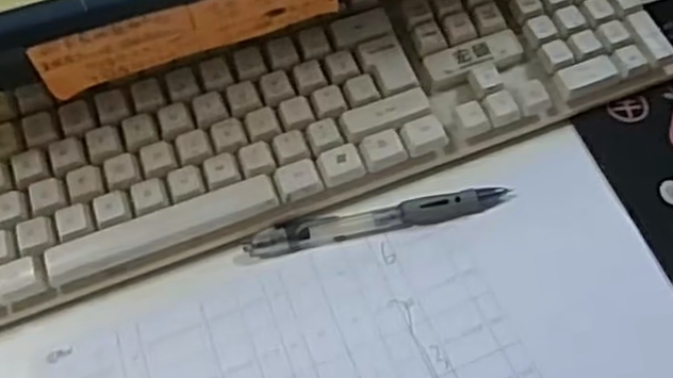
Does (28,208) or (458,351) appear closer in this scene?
(458,351)

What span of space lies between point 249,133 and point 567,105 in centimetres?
17.7

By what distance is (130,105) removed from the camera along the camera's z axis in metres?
0.43

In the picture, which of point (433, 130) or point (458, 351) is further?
point (433, 130)

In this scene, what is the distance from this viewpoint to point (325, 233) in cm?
41.3

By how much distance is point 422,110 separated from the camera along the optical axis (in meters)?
0.42

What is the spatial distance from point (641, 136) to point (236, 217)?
22.8 centimetres

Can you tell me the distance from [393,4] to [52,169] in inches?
8.05

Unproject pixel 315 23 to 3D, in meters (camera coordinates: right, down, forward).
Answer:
(-0.012, -0.094, 0.448)

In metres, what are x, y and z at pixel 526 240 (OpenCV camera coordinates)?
(0.098, 0.026, 0.401)

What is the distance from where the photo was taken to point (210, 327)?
39.3cm

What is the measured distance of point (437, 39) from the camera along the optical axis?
0.44 m

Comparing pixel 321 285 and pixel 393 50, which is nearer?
pixel 321 285

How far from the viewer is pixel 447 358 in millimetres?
369

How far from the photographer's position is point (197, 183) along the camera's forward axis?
41.3cm

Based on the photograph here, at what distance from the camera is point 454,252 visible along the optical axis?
0.40 meters

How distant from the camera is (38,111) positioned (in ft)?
1.42

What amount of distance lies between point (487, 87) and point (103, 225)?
213 mm

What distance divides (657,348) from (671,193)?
0.301ft

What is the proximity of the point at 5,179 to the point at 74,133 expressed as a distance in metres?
0.04

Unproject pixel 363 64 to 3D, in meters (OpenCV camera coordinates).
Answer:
(0.015, -0.070, 0.438)
